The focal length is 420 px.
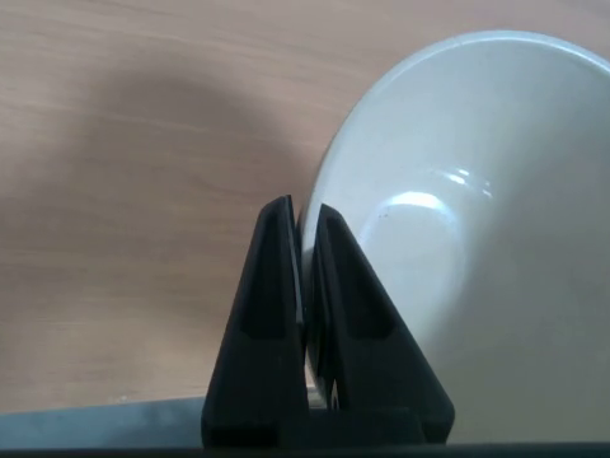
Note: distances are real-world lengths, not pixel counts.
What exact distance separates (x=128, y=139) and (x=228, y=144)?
2.29 inches

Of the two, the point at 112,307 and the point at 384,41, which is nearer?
the point at 112,307

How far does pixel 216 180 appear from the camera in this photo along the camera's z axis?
0.24 metres

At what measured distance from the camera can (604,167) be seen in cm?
15.8

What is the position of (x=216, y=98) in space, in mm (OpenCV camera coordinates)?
(-56, -83, 261)

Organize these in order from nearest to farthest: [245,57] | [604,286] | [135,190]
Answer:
[604,286] → [135,190] → [245,57]

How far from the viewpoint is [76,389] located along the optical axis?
0.18 meters

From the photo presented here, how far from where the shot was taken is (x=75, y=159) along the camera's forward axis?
0.21 metres

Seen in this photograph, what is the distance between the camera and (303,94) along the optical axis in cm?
29.3

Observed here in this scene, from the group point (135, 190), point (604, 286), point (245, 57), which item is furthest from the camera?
point (245, 57)

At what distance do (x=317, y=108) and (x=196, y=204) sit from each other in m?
0.12

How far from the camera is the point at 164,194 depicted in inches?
8.81

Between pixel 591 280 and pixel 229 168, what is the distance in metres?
0.18

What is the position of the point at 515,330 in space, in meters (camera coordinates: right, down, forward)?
(0.084, 0.041, 0.173)

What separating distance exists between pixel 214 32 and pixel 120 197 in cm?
13.8

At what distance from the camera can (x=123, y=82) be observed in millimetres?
235

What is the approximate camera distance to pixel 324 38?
0.32 meters

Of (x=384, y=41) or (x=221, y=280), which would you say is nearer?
(x=221, y=280)

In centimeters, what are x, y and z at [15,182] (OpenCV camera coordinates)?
(-14.2, -2.3, 19.2)

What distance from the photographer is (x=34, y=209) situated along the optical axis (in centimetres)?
19.1

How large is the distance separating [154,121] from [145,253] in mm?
80

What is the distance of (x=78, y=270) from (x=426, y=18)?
14.39 inches

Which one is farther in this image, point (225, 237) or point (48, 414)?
point (225, 237)
